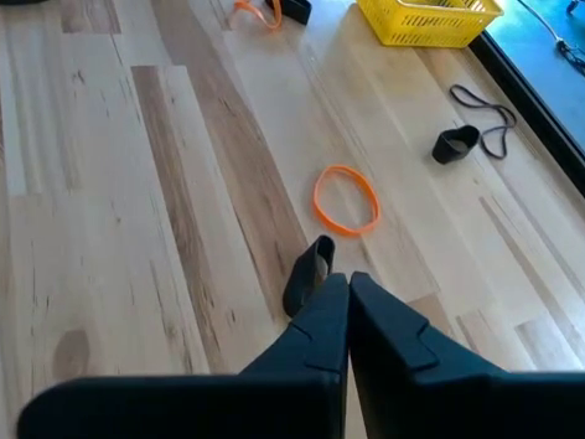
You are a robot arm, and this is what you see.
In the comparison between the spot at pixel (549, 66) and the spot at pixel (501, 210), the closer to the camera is the spot at pixel (501, 210).
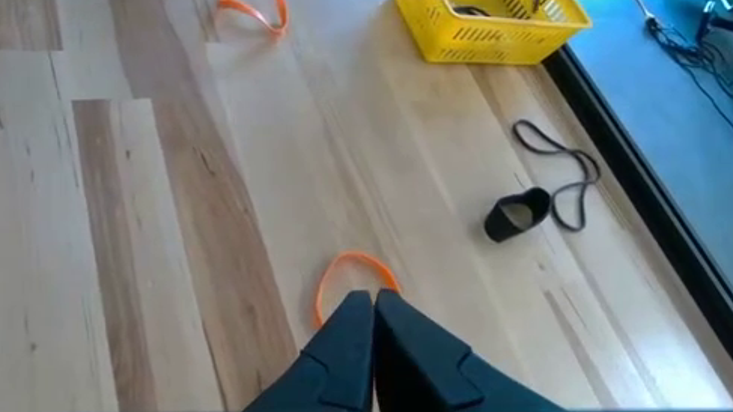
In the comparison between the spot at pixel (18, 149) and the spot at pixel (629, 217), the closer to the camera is the spot at pixel (18, 149).
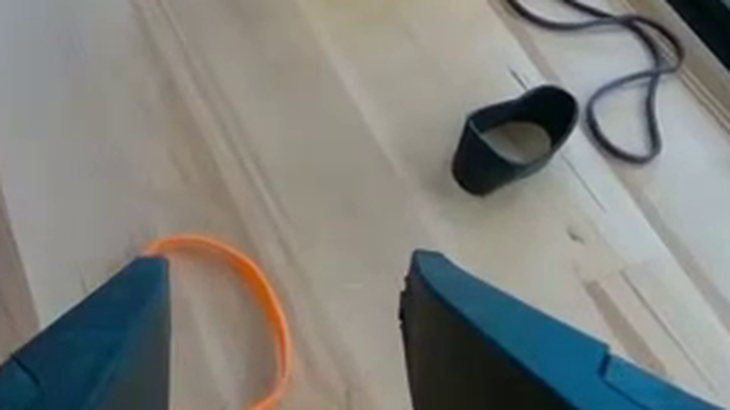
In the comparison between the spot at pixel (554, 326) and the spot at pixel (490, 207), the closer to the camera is the spot at pixel (554, 326).
